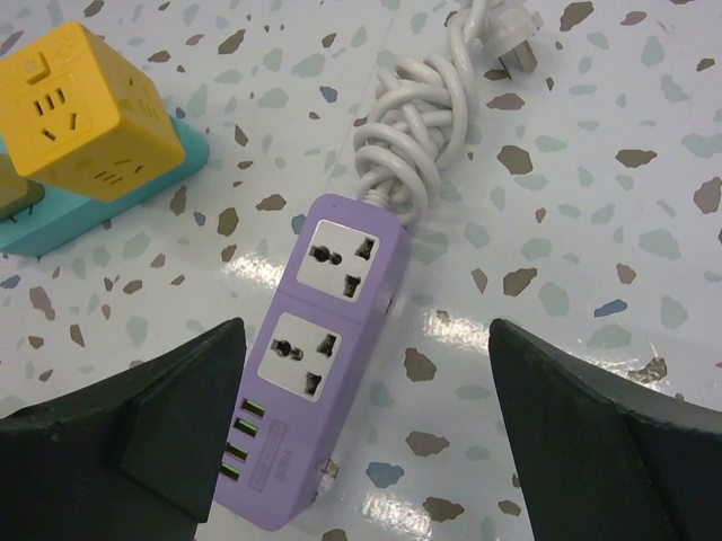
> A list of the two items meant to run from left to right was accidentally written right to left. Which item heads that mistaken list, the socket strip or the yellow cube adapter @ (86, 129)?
The socket strip
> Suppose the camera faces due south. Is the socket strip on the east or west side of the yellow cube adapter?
West
